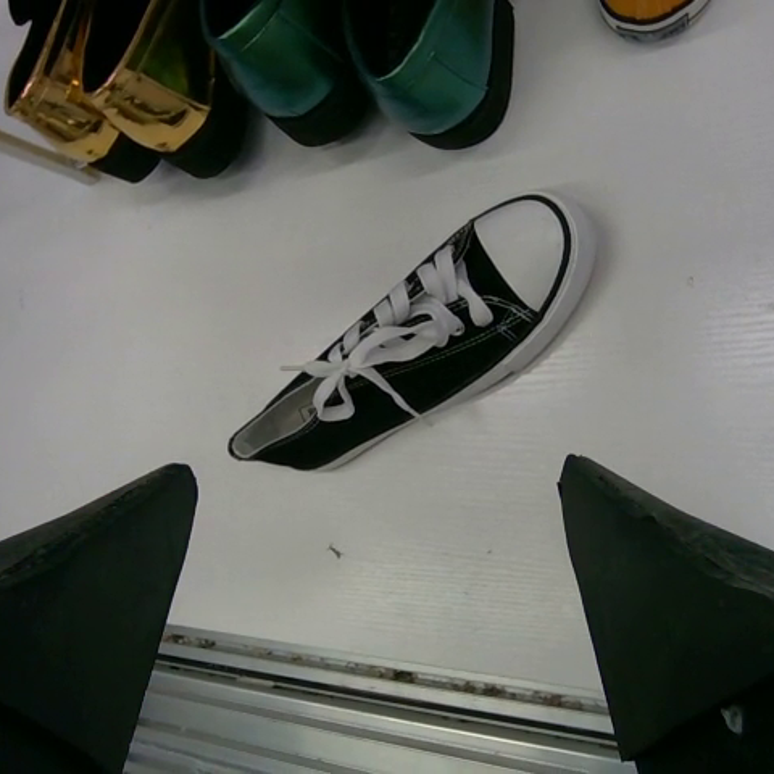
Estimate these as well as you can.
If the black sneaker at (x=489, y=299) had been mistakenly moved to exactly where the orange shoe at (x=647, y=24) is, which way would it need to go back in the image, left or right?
Left
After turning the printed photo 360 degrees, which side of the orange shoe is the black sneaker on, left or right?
Left
